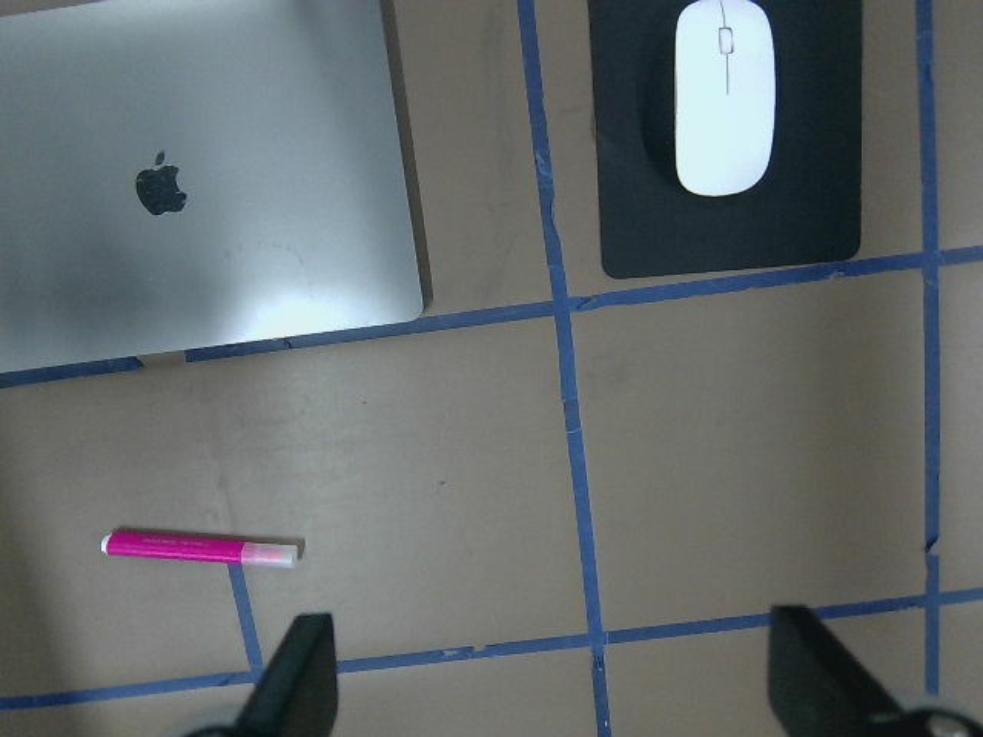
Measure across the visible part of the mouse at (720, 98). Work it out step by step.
Physical size ≈ 5.9 cm
Edge pixels: (675, 98), (774, 98)
Size in the image = 774 - 675 = 99 px
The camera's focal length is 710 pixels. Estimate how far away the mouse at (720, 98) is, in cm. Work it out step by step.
Distance = focal length × physical size / size in the image = 710 × 5.9 / 99 = 42.3 cm
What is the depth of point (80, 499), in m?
0.493
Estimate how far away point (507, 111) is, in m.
0.442
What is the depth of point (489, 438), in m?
0.482
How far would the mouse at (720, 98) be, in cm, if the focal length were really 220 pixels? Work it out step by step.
Distance = focal length × physical size / size in the image = 220 × 5.9 / 99 = 13.1 cm
